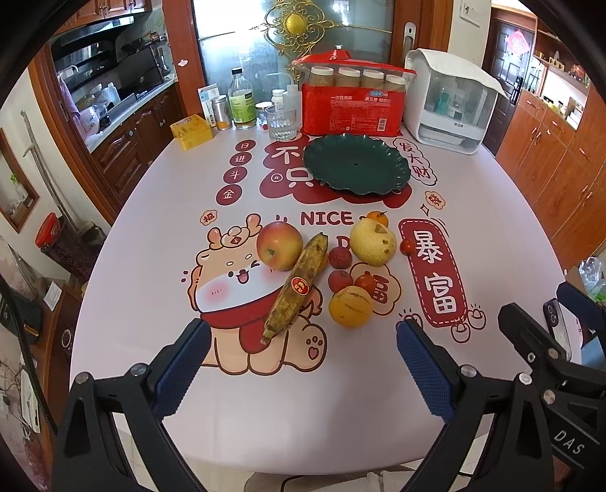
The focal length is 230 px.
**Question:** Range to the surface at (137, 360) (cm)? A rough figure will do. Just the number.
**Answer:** 27

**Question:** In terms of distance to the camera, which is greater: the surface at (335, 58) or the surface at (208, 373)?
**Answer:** surface at (335, 58)

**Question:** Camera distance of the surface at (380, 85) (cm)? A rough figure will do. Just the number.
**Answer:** 45

